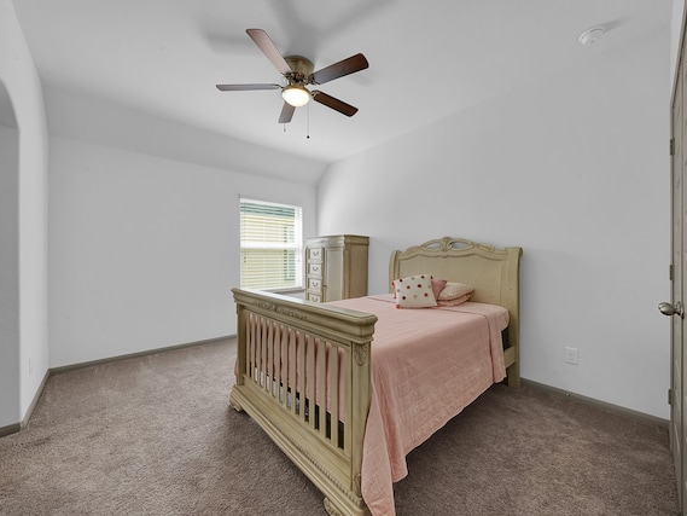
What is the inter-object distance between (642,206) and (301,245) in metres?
3.94

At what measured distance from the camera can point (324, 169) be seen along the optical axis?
16.2ft

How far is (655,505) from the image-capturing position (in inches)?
56.9

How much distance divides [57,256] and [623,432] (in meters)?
4.78

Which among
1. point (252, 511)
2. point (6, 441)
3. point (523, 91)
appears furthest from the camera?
point (523, 91)

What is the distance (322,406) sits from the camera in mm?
1483

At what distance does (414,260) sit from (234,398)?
7.31 feet

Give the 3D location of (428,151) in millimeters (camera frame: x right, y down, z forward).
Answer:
(933, -1174, 3482)

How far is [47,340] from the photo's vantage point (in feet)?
9.49

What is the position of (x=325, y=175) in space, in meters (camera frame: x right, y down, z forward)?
(-0.29, -1.30, 4.96)

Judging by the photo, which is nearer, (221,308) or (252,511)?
(252,511)

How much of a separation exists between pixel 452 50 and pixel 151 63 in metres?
2.19

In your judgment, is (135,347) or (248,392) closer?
(248,392)

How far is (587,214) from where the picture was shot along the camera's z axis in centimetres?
239

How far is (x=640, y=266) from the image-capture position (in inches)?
85.8

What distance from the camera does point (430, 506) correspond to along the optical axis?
56.2 inches

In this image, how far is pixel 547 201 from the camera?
2.60 metres

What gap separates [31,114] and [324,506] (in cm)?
321

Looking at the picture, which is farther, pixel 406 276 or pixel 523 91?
pixel 406 276

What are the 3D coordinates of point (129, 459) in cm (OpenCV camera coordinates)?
(-119, 113, 174)

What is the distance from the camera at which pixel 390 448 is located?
138cm

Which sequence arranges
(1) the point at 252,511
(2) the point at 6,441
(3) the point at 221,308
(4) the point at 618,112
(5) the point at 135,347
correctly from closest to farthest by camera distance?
(1) the point at 252,511, (2) the point at 6,441, (4) the point at 618,112, (5) the point at 135,347, (3) the point at 221,308

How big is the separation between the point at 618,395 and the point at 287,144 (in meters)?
4.05
